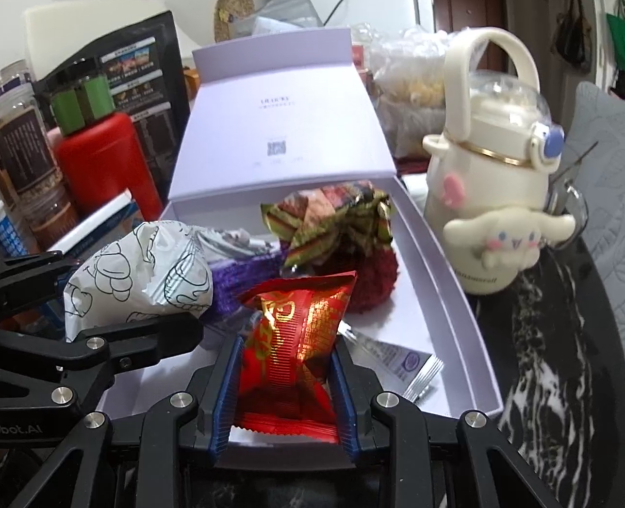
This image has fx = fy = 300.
Estimate the distance between the camera and the surface at 157,108. Reply in plain English.
Answer:
I'd estimate 322 mm.
Is the surface at 419,112 out past 600 mm from the camera? (yes/no)
Answer:
no
Are the camera and the surface at 298,294 separated by more than 49 mm? (yes/no)
Answer:
yes
What's the range from the camera to the surface at 105,352? Reply in plain English.
Answer:
80 mm from the camera.
